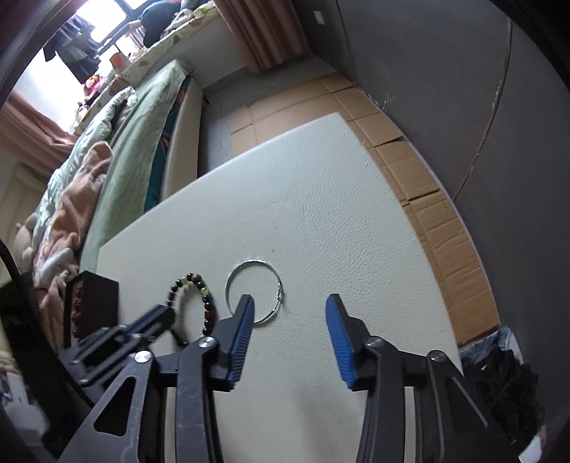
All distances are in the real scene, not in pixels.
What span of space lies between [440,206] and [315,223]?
589 millimetres

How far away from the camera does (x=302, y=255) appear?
0.537 ft

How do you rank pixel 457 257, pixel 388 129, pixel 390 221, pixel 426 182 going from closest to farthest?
pixel 390 221 < pixel 457 257 < pixel 426 182 < pixel 388 129

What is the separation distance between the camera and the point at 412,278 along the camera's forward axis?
0.419 ft

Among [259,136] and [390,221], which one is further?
[259,136]

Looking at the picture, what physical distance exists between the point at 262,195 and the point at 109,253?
28.8 cm

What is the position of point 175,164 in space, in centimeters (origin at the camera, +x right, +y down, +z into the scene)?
(-39.8, -28.6, 66.3)

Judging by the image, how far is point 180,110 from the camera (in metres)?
0.807

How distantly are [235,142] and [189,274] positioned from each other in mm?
954

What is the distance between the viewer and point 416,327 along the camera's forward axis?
0.116 metres

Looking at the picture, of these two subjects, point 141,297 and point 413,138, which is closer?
point 141,297

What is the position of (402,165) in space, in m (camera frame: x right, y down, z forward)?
(0.385, -0.269, 0.634)

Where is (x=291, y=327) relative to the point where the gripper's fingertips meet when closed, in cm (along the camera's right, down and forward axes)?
(0.2, 2.2, 1.9)

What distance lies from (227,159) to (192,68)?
0.907 m

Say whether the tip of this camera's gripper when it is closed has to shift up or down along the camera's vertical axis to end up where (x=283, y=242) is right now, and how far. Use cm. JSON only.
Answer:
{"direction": "up", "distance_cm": 3.9}

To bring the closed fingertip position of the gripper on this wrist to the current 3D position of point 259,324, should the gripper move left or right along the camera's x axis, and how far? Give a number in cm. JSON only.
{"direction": "left", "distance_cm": 2.3}

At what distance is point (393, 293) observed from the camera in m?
0.130

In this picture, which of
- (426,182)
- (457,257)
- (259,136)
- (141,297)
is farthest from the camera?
(259,136)

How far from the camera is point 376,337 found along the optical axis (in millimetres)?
78

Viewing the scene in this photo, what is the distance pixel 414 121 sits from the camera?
0.552m

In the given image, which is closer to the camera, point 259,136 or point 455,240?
point 455,240

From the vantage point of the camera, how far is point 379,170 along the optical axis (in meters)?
0.162

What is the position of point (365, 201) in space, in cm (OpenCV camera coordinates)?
(5.9, -3.3, 15.9)

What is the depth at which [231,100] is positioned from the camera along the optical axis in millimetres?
1169

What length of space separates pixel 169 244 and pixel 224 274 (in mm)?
92

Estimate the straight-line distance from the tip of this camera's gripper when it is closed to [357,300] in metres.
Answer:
0.046

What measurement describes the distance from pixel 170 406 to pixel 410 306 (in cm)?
23.8
